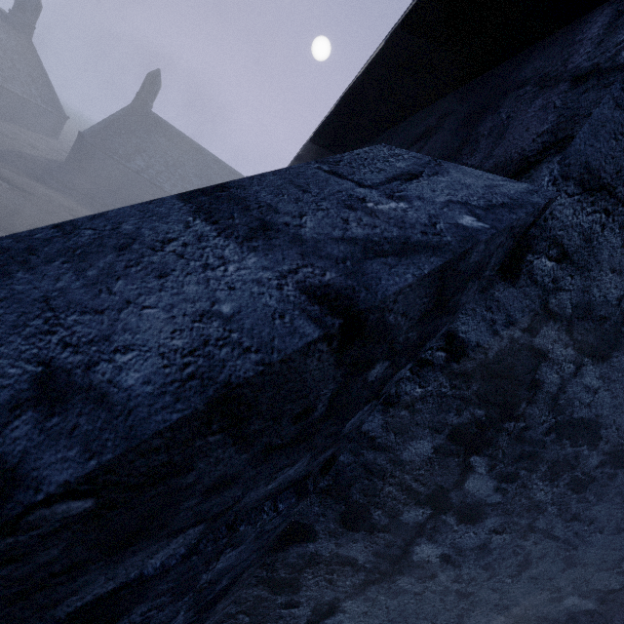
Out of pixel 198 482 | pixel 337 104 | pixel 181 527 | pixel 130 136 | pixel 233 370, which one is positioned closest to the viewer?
pixel 233 370

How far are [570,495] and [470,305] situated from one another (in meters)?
1.27

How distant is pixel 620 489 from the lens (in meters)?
1.62

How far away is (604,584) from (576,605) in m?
0.21

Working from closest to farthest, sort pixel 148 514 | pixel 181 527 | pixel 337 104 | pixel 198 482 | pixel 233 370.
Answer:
pixel 233 370 < pixel 148 514 < pixel 198 482 < pixel 181 527 < pixel 337 104

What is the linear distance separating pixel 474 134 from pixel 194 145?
4240cm

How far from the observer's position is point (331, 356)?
57cm

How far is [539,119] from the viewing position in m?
1.17

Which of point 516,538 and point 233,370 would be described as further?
point 516,538

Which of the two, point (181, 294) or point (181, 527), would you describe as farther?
point (181, 527)

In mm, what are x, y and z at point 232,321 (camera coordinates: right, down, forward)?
(-127, 15, 500)

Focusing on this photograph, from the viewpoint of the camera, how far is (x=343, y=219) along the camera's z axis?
771 mm

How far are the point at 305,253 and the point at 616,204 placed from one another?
1184mm

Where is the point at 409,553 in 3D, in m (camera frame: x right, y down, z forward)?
(0.45, 1.11, 1.43)

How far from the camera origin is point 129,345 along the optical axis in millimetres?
461

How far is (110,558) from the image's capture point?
50 centimetres

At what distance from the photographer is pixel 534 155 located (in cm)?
110

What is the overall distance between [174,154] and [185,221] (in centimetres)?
4064

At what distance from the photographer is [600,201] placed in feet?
3.51

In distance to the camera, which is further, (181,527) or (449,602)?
(449,602)

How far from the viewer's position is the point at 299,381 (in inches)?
21.4

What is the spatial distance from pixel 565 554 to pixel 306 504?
5.17 feet

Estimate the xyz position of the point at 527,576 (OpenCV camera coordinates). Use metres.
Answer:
(1.17, 1.43, 1.69)
